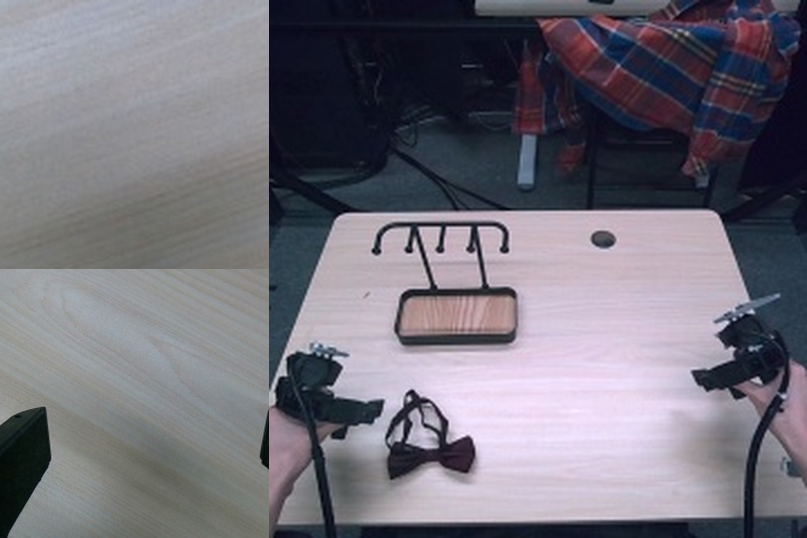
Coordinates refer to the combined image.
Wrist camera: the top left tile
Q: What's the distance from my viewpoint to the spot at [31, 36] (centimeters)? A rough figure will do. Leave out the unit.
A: 16
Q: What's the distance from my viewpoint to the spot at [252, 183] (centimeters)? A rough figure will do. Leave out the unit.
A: 15
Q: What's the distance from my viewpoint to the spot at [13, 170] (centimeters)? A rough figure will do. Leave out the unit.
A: 15
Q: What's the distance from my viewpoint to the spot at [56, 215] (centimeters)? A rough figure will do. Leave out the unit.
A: 15
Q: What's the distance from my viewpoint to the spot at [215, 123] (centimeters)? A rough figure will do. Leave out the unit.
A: 16
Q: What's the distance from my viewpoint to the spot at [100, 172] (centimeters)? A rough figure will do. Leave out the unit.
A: 15
